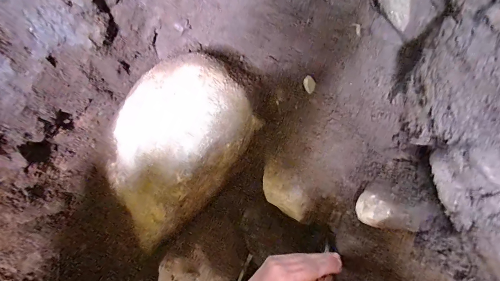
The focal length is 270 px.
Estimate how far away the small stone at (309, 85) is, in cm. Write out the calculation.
Endpoints: (309, 75), (309, 94)
True size ≈ 3.4 cm
Apparent size = 94 - 75 = 19 px
Distance = focal length × true size / apparent size = 270 × 3.4 / 19 = 48.3 cm
